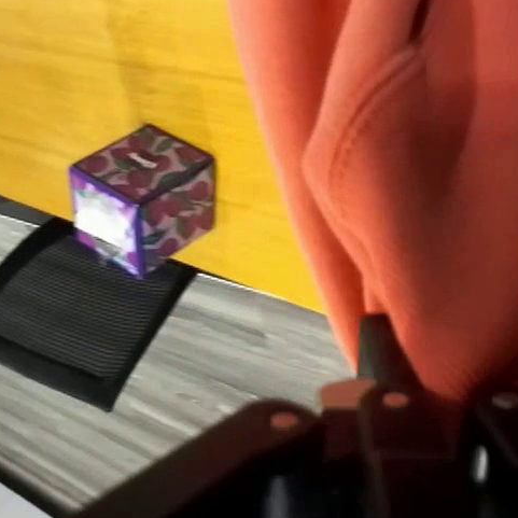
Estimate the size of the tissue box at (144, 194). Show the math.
Physical size: about 18.7 cm
Endpoints: (81, 240), (204, 152)
Apparent size = sqrt((204 - 81)^2 + (240 - 152)^2) = 151 px
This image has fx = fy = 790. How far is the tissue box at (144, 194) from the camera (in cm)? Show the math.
Distance = focal length * physical size / apparent size = 790 * 18.7 / 151 = 97.8 cm
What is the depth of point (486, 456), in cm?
12.0
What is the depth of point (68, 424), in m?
3.649
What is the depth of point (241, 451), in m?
0.112
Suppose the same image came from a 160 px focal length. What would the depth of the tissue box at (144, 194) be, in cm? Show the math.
Distance = focal length * physical size / apparent size = 160 * 18.7 / 151 = 19.8 cm
